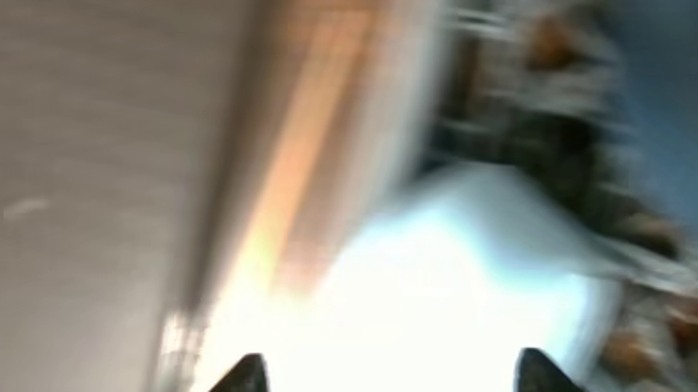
Question: Quick one: depth of the point at 79,190?
Answer: 301 millimetres.

Question: checking depth order, the point at 650,247 or the point at 4,376 nearer the camera?
Answer: The point at 650,247.

Question: Can you see whether the point at 73,174 or the point at 496,311 is farther from the camera?
Answer: The point at 73,174.

Question: Depth estimate for the point at 272,6, please.
Answer: 283 millimetres.

Question: what is distance of the point at 471,311 to the camera
Answer: 171 millimetres.

Question: How far would I have to move to get from the point at 272,6 to the point at 73,174 in a straight line?
Answer: 131 millimetres.

Question: Quick check: how far is the point at 4,376 from the point at 79,190?
Answer: 107 millimetres.

Question: Q: distance between the point at 650,247 and the point at 471,311?
Answer: 147 millimetres.

